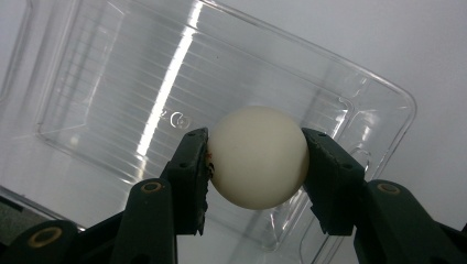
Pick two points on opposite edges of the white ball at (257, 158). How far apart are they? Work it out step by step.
True size ≈ 3.4 cm
Edge pixels: (207, 158), (308, 158)
Size in pixels = 308 - 207 = 101 px
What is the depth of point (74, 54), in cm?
21.7
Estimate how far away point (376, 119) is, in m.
0.201
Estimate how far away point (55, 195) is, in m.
0.243
